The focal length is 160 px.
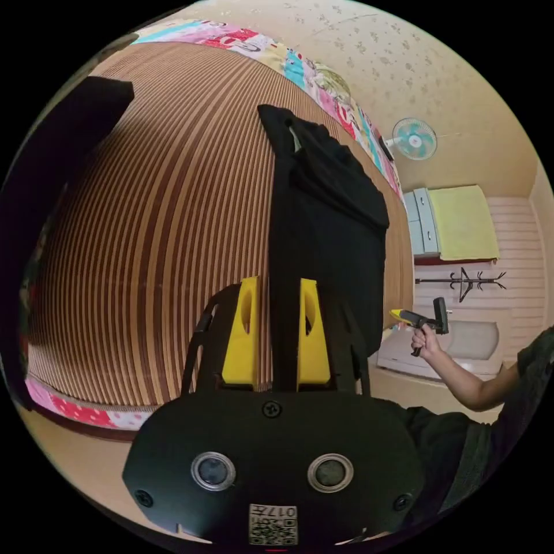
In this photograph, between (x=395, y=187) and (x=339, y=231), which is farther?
(x=395, y=187)

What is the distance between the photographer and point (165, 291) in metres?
0.15

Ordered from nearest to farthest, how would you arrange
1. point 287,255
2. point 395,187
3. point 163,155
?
point 163,155
point 287,255
point 395,187

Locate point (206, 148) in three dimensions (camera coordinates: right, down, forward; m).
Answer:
(-0.108, -0.193, 0.174)

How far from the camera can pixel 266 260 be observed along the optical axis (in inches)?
9.50

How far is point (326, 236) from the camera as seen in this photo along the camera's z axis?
0.34 m

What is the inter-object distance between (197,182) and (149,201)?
0.07 meters

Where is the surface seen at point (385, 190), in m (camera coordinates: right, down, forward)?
(0.591, -0.510, 0.719)

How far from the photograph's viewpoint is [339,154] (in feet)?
1.29

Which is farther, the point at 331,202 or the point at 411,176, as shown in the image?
the point at 411,176

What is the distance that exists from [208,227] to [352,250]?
351 millimetres

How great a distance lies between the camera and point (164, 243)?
0.15 metres

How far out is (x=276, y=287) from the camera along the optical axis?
0.813 ft

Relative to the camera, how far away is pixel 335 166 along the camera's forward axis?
0.37m

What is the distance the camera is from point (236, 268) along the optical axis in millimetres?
208

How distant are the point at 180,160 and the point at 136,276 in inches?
6.19

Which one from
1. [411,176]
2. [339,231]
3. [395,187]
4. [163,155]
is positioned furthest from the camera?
[411,176]

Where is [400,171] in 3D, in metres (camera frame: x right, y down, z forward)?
(1.479, -1.358, 1.394)

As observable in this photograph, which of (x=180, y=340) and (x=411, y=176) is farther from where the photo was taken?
(x=411, y=176)

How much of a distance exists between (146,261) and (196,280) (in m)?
0.06

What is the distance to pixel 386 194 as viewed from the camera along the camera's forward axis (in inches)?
28.46

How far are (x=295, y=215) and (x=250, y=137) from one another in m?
0.17

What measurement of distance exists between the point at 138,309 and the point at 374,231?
2.050ft
